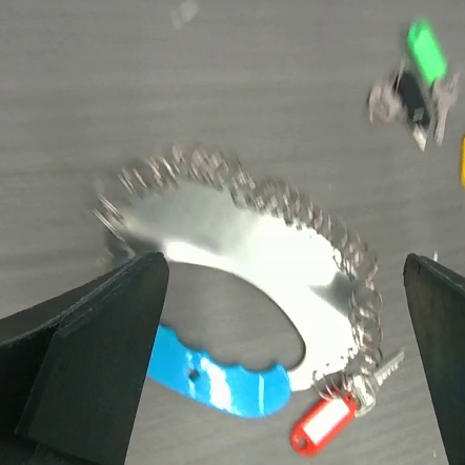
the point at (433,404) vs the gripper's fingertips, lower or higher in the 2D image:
lower
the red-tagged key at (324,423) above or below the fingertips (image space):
below
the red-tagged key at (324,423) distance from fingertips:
6.0 in
